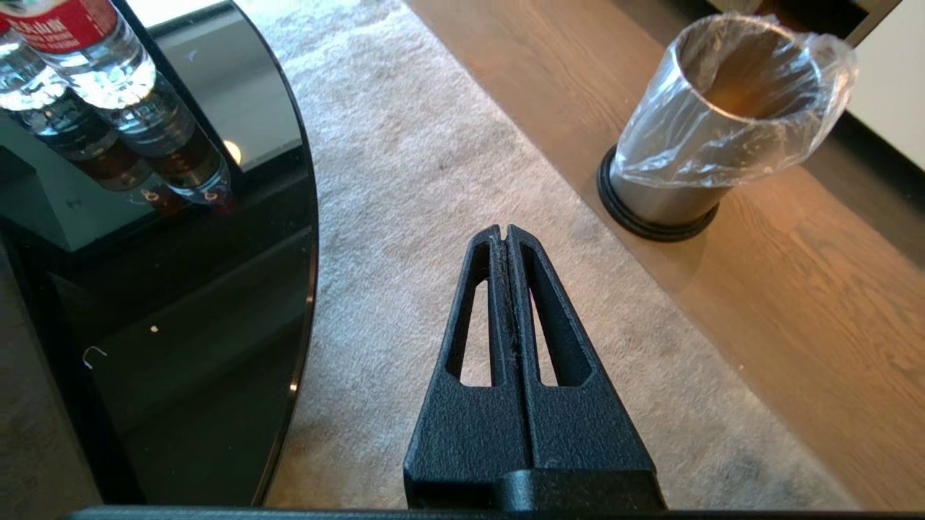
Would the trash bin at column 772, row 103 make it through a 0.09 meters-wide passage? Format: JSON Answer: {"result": false}
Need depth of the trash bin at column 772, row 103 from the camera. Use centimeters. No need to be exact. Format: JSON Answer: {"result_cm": 68}
